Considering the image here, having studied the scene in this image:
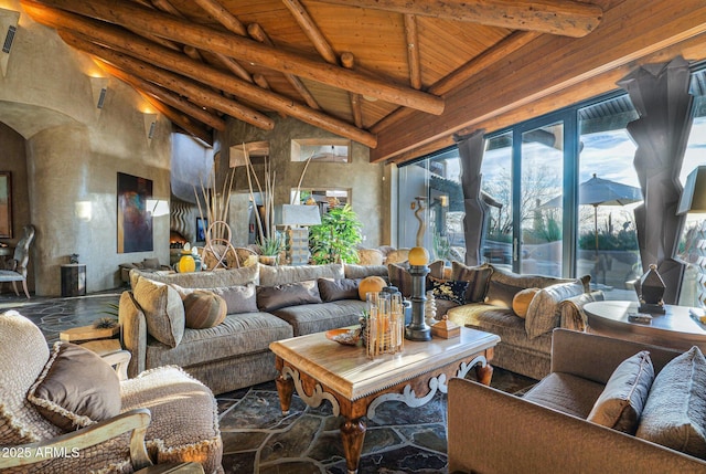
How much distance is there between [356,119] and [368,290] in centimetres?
439

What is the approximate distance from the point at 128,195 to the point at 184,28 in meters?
4.89

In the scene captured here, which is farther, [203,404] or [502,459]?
[203,404]

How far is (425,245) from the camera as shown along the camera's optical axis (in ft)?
24.2

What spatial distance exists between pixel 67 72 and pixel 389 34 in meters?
6.42

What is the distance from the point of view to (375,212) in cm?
833

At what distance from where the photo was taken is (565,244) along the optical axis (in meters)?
4.11

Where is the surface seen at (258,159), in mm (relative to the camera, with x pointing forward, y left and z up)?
(11414, 3051, 2498)

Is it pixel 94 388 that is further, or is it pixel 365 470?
pixel 365 470

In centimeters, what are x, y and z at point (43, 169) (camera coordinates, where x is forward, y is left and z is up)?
(686, 602, 131)

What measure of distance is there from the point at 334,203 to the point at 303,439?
659 centimetres

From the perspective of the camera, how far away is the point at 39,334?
144 cm

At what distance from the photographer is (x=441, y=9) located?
121 inches

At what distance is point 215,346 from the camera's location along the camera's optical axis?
8.78ft

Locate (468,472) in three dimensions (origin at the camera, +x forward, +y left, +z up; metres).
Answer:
(1.22, -0.40, -0.81)

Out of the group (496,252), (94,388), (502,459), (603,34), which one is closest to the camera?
(502,459)

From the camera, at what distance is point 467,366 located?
2.32 m

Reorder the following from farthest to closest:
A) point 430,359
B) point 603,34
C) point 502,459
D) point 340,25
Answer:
point 340,25, point 603,34, point 430,359, point 502,459

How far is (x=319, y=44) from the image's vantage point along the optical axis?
456 centimetres

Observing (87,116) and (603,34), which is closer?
(603,34)

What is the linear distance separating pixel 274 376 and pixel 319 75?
13.0ft

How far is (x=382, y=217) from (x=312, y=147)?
3.73 m

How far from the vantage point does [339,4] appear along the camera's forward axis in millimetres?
3670
